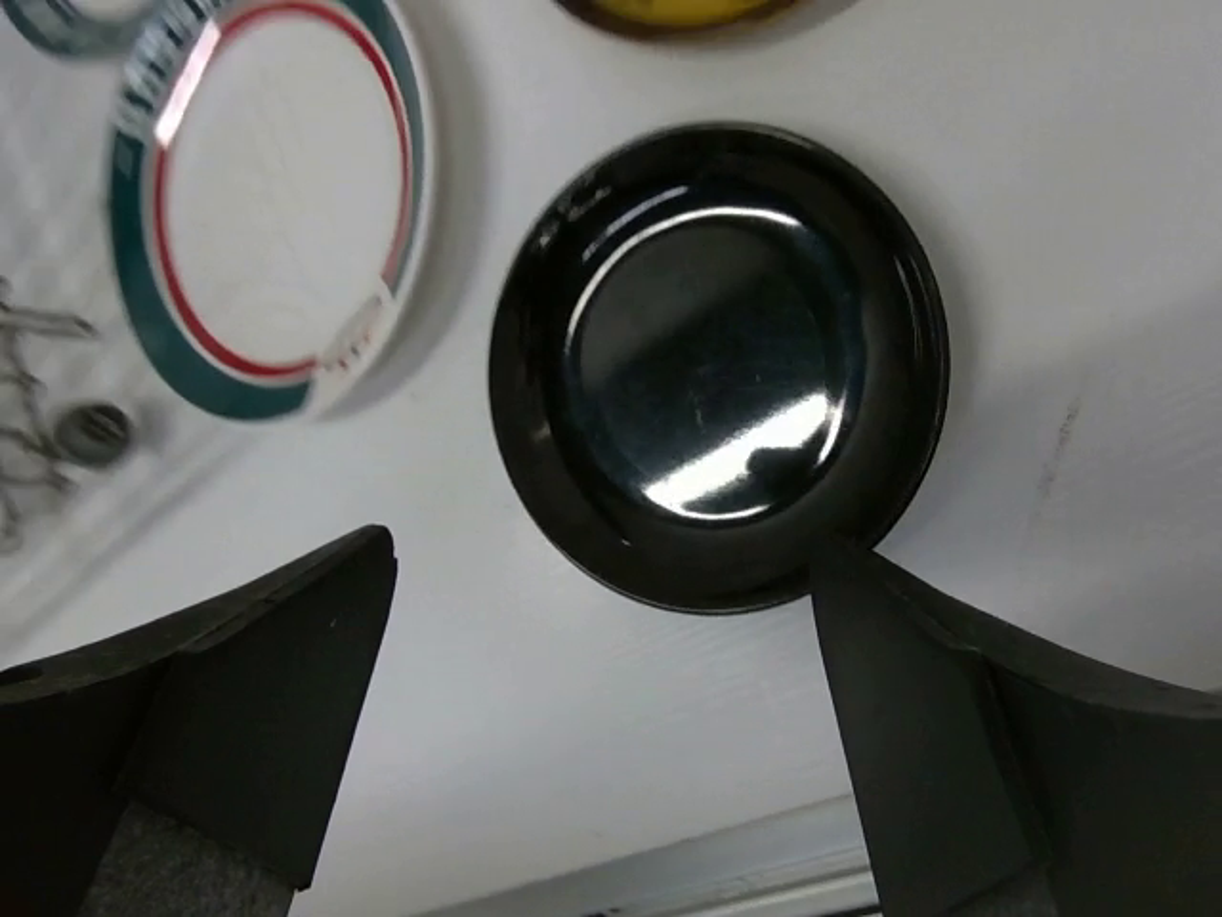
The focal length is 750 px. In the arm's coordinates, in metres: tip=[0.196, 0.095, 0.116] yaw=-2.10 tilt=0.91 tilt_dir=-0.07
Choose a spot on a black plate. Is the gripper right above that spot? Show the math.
Black plate: pixel (715, 363)
Going straight down, the gripper lands at: (767, 492)
Offset right in the image ≈ -0.018 m
Offset up in the image ≈ 0.041 m
Image right, in the arm's axes = (cos(yaw), sin(yaw)) = (cos(-2.10), sin(-2.10)) = (-0.505, -0.863)
Image up, in the arm's axes = (-sin(yaw), cos(yaw)) = (0.863, -0.505)
Move = offset right * image right + offset up * image up = -0.018 * (-0.505, -0.863) + 0.041 * (0.863, -0.505) = (0.044, -0.005) m
Target = tip + move = (0.196, 0.095) + (0.044, -0.005) = (0.240, 0.090) m
Length of the move = sqrt(0.044^2 + (-0.005)^2) = 0.044 m
Lined up (within 0.02 m)? 0.044 >= 0.02, so no
